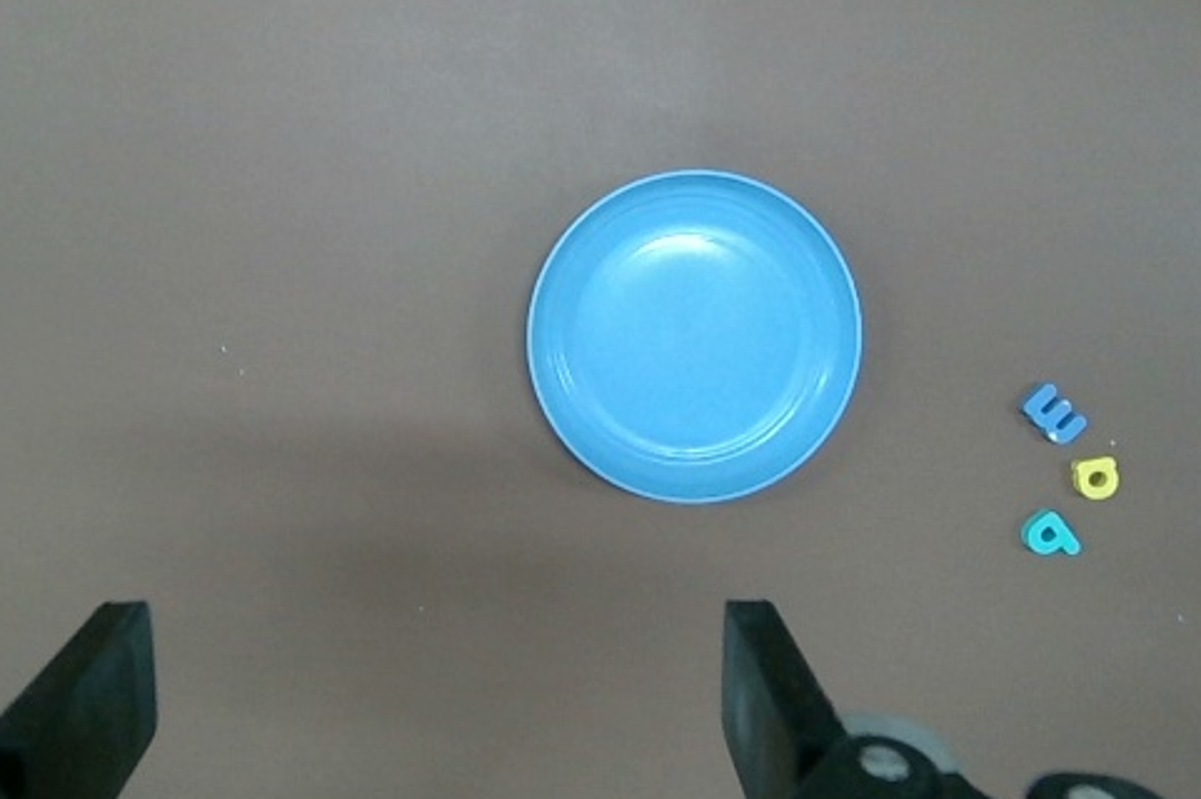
What's the depth to the blue plate at (697,308), in millimetres?
586 millimetres.
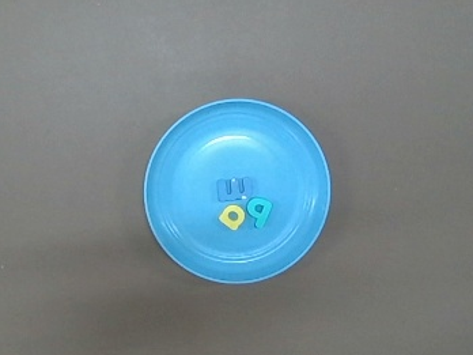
What's the depth to the blue plate at (237,174), in millimetres?
573 millimetres.
